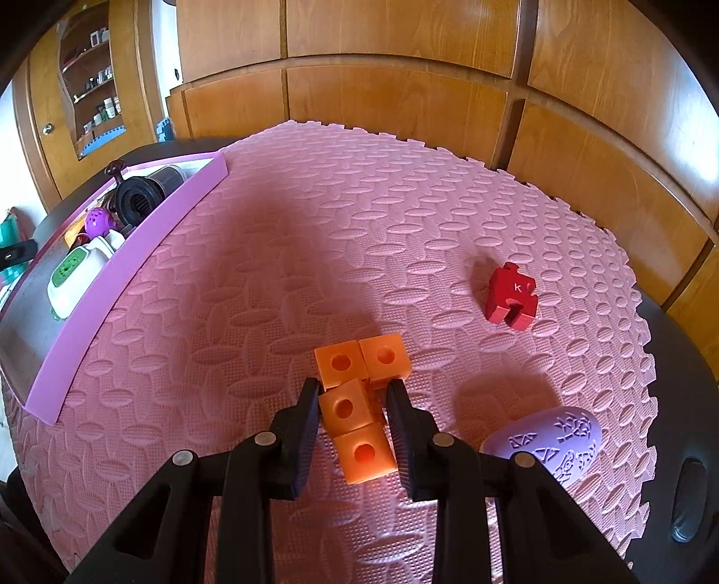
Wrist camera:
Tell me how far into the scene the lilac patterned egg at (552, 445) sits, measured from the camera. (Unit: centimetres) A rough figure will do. approx. 8 centimeters
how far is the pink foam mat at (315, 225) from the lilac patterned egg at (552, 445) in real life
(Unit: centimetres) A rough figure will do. approx. 20 centimeters
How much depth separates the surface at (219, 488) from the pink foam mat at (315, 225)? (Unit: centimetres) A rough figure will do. approx. 14 centimeters
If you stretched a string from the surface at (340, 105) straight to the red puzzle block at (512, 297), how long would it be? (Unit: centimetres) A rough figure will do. approx. 40 centimeters
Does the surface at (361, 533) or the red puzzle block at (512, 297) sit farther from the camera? the red puzzle block at (512, 297)
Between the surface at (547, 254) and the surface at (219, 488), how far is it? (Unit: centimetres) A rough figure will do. approx. 27 centimeters
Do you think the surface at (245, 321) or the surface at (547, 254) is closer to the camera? the surface at (245, 321)
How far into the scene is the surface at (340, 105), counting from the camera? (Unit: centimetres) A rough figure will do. approx. 35 centimeters
